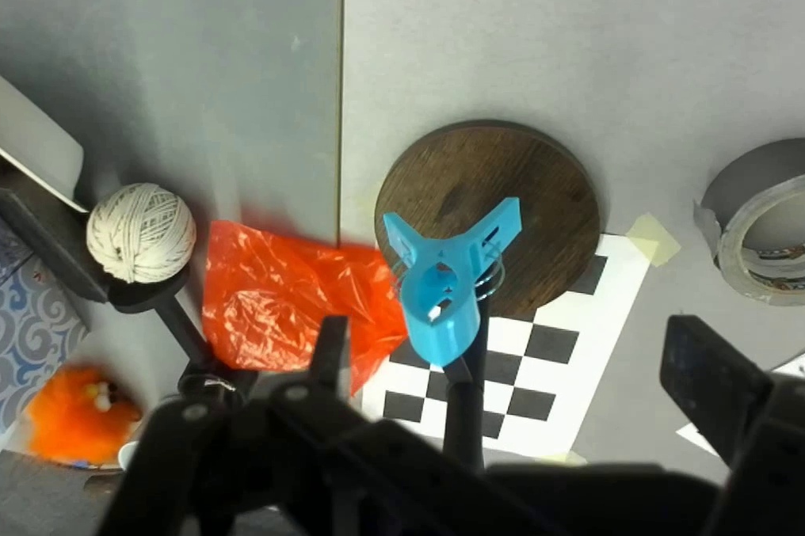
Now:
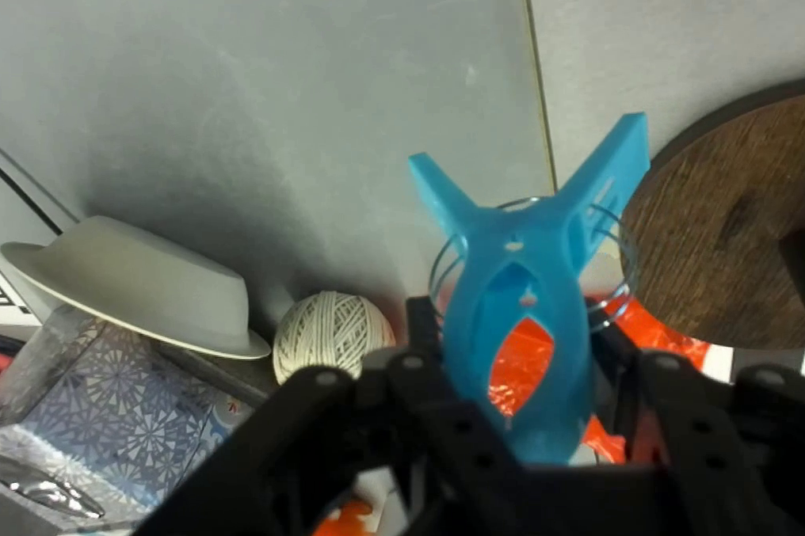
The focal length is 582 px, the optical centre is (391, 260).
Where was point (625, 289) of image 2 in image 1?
[374, 236]
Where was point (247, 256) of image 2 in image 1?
[93, 138]
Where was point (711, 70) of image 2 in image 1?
[445, 93]
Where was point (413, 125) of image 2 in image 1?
[250, 68]
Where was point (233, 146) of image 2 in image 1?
[107, 39]
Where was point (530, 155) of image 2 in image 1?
[327, 117]
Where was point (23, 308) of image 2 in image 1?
out of view
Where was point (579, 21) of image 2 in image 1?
[371, 31]
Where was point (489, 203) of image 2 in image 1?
[292, 146]
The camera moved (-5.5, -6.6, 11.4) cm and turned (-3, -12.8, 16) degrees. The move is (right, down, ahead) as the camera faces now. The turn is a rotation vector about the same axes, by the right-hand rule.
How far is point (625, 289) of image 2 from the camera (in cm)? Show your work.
Match in image 1: (374, 236)
Lens distortion: small
With the camera's turn undone = (374, 236) rotated by (3, 12.8, -16) degrees = (493, 192)
Disparity in x = 493 - 625 = -132 px
Pixels from centre = 493 - 391 = 102 px
Depth = (focal length · move right - pixels from centre · move ahead) / disparity = (582 · (-5.5) - 102 · 11.4) / (-132) = (-3201 - 1162.8) / (-132) = -4363.8 / (-132) = 33.1 cm
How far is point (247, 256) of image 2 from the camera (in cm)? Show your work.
Match in image 1: (93, 138)
Lens distortion: small
With the camera's turn undone = (93, 138) rotated by (3, 12.8, -16) degrees = (216, 181)
Disparity in y = 181 - 256 = -75 px
Pixels from centre = 181 - 260 = -79 px
Depth = (focal length · move down - pixels from centre · move ahead) / disparity = (582 · (-6.6) - (-79) · 11.4) / (-75) = (-3841.2 - (-900.6)) / (-75) = -2940.6 / (-75) = 39.2 cm
